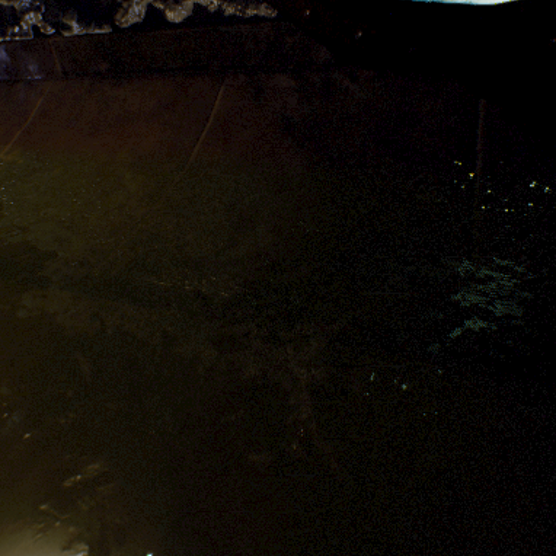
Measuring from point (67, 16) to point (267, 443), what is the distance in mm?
2806

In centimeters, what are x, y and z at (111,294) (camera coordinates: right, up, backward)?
(-62, -5, -173)

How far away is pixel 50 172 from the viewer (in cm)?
233

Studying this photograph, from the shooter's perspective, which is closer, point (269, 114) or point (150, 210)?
point (150, 210)

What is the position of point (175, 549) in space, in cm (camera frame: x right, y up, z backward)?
(-22, -56, -108)

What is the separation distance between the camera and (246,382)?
1.40m

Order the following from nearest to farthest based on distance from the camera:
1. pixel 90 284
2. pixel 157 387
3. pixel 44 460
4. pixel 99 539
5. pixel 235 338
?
pixel 99 539 < pixel 44 460 < pixel 157 387 < pixel 235 338 < pixel 90 284

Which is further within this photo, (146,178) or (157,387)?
(146,178)

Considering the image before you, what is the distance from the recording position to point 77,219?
1986 mm

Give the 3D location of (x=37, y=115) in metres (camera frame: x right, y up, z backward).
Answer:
(-1.47, 1.00, -2.68)

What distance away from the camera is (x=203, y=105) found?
2.32m

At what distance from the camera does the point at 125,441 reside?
1.29m

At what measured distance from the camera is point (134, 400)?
1388 mm

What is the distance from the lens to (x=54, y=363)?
1.54m

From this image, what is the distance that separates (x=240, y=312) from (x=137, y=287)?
398mm

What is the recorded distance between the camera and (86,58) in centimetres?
269

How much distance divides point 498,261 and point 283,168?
94 cm

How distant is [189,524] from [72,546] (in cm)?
26

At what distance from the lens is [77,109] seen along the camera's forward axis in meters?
2.59

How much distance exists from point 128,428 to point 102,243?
31.0 inches

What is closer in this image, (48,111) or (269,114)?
(269,114)

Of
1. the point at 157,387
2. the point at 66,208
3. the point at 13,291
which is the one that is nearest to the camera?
the point at 157,387

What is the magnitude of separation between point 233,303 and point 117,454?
0.52 metres
